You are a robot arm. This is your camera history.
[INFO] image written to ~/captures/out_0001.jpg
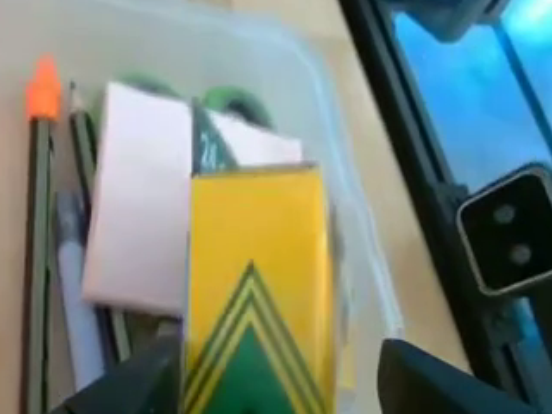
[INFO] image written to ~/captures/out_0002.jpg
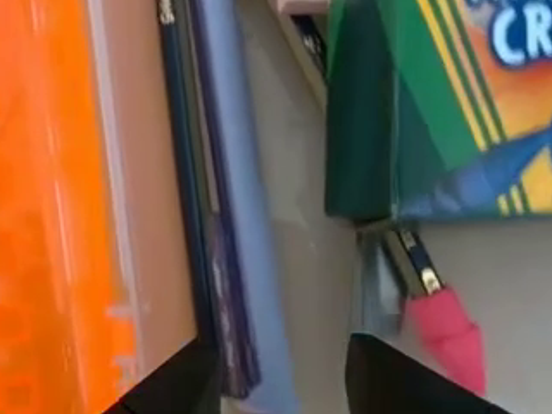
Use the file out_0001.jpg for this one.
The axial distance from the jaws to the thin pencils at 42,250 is 6 centimeters.
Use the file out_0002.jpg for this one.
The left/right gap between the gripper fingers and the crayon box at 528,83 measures 4 centimeters to the right.
